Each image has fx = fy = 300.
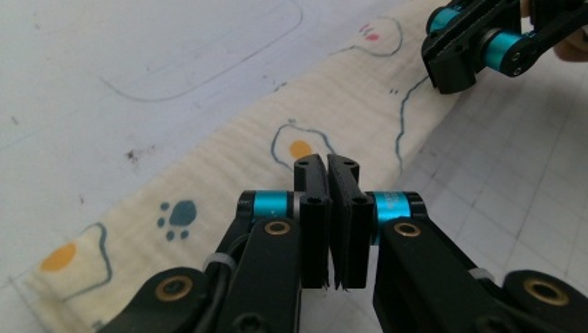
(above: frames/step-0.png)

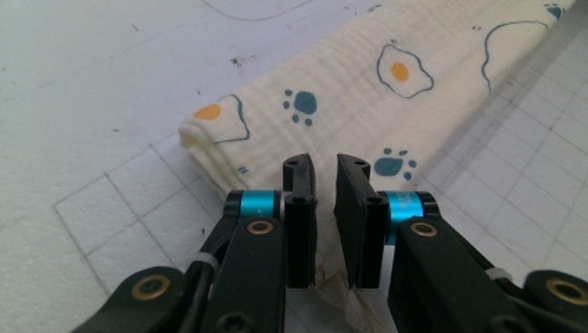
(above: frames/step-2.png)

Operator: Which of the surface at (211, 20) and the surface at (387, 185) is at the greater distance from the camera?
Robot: surface at (211, 20)
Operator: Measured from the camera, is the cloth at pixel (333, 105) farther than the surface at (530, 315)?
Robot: yes
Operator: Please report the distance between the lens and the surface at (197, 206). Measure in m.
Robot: 0.115
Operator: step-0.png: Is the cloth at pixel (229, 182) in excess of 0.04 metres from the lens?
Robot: yes
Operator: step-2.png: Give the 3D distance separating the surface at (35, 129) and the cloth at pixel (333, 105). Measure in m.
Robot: 0.122
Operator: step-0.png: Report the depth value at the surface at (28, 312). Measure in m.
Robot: 0.102
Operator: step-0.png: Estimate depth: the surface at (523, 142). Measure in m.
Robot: 0.184
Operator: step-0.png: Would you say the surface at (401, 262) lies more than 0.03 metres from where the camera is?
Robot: yes
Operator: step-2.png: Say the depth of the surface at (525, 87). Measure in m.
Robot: 0.173
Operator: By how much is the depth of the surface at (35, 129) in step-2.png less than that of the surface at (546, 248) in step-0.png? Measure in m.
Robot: 0.024
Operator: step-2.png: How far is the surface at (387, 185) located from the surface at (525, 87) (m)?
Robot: 0.129
